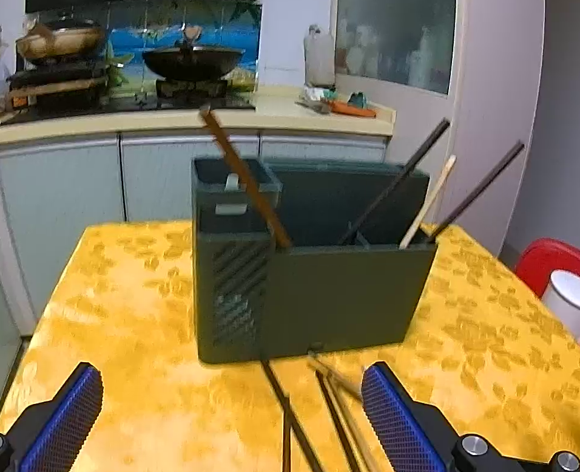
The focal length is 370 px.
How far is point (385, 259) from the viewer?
0.990 ft

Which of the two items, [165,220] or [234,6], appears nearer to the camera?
[165,220]

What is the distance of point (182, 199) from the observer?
3.227 ft

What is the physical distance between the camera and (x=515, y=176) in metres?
0.918

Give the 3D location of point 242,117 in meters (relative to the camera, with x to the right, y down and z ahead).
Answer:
(-0.114, -0.307, 0.931)

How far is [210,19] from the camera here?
125.7cm

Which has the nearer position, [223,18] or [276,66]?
[223,18]

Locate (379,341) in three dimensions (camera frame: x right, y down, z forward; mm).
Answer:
(91, 102, 354)

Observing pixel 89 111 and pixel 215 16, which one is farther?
pixel 215 16

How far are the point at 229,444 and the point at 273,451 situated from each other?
33mm

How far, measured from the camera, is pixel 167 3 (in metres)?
1.178

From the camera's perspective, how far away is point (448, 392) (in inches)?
12.14

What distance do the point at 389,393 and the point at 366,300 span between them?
0.740 ft

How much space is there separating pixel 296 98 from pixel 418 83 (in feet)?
1.843

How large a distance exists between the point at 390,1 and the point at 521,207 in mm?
1618

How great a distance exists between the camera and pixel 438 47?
80.9 centimetres

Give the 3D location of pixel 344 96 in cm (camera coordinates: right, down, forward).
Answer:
(21.8, -52.8, 134.5)

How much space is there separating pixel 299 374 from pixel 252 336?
0.057 metres

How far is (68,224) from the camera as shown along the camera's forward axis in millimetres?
913

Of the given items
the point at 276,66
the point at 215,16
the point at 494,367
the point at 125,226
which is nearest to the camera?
the point at 494,367

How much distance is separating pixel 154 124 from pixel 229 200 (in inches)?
29.20

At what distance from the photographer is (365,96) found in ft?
3.918

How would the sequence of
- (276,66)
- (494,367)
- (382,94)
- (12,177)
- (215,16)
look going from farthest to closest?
(276,66) > (215,16) > (382,94) > (12,177) > (494,367)
